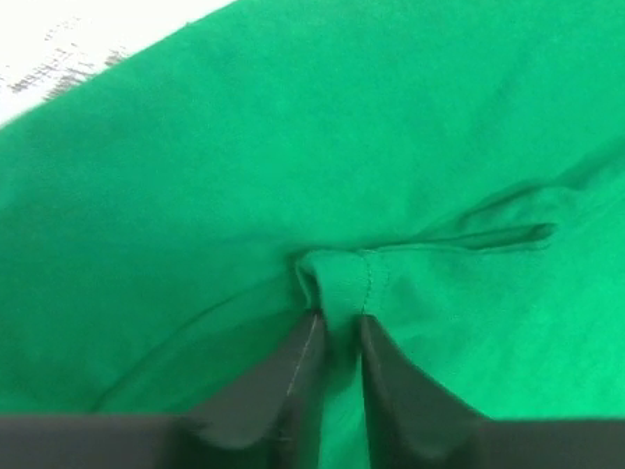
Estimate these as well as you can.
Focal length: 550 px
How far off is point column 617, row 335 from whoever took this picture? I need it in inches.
~8.1in
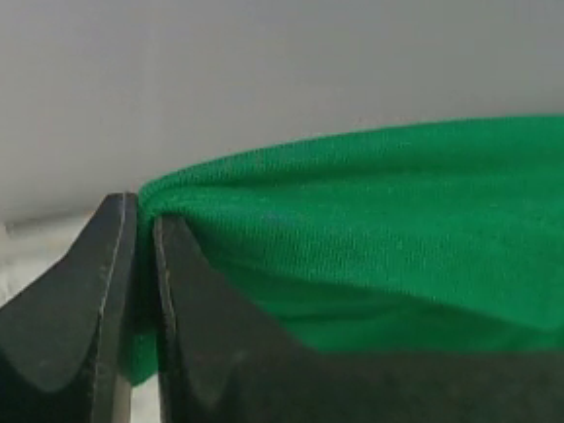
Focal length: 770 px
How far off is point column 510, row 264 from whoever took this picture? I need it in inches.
~6.5in
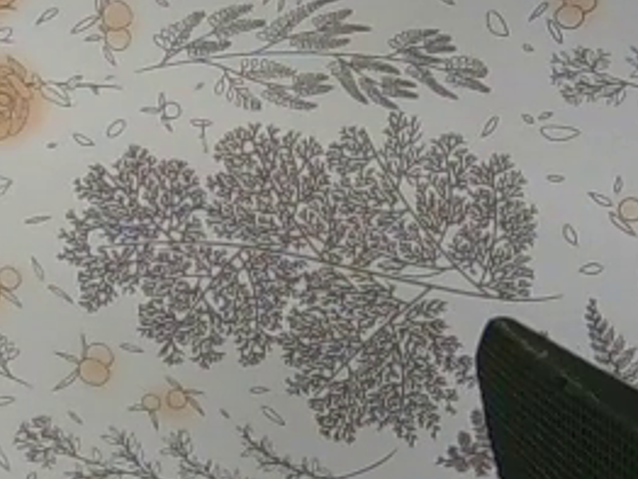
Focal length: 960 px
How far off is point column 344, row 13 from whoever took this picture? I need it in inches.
~12.0in
